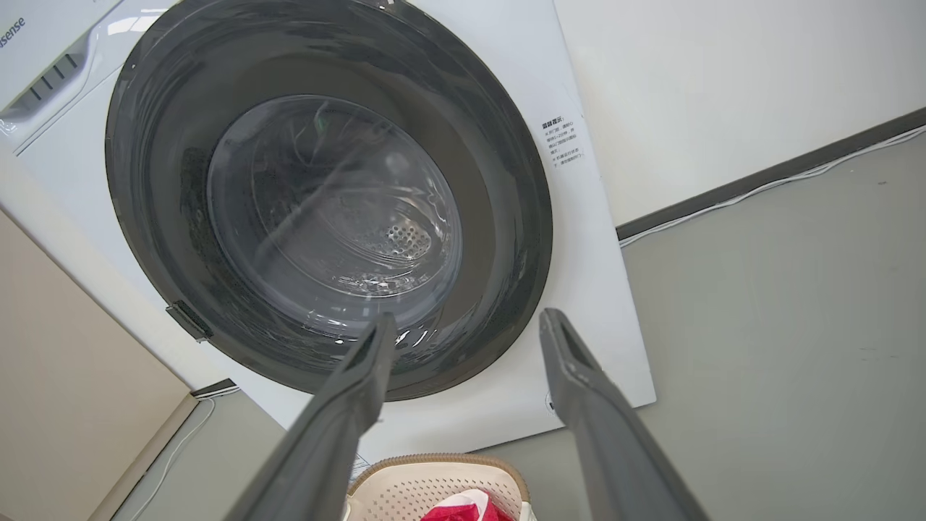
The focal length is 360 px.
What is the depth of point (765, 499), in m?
0.412
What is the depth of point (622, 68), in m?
0.809
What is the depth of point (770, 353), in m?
0.555
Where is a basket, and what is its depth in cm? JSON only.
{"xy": [406, 483], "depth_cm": 53.2}
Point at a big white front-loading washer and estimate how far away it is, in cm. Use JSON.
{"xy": [351, 178], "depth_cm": 39.7}
